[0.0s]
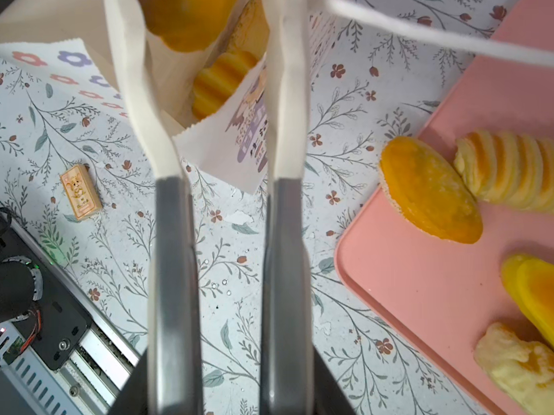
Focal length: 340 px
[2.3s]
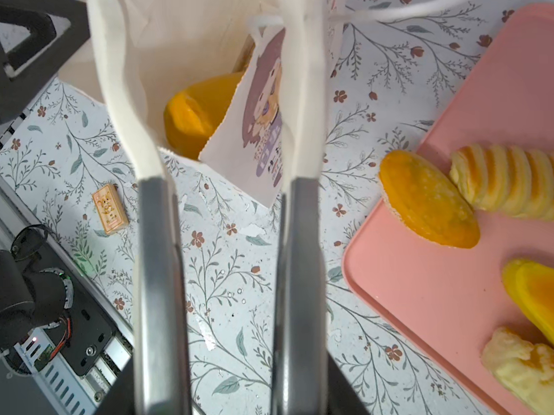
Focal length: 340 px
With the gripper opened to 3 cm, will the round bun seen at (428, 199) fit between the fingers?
No.
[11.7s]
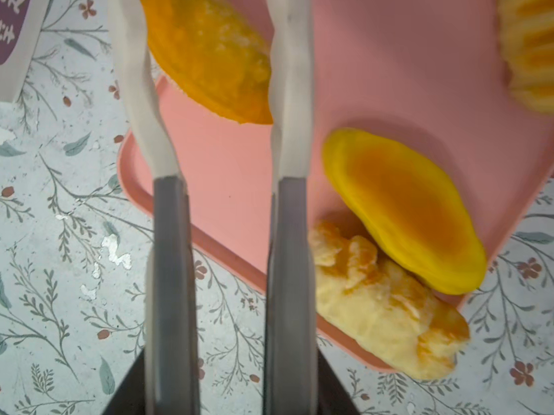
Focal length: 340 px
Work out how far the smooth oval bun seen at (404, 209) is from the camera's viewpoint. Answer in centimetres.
21.1 cm.
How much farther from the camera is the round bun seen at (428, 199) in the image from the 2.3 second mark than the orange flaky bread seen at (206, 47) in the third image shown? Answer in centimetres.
12.5 cm.
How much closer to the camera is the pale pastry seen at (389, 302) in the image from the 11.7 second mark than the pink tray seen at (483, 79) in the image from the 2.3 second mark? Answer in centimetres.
18.9 cm.
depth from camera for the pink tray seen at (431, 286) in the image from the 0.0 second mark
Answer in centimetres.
33.6 cm.
